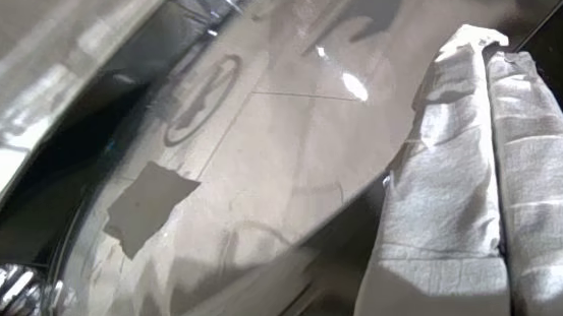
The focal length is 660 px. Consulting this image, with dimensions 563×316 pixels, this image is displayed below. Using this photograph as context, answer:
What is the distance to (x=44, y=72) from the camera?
0.85 metres

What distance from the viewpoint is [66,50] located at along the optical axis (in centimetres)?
85.5

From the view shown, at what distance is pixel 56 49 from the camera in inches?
33.49

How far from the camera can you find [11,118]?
839 millimetres

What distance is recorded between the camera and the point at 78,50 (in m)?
0.86
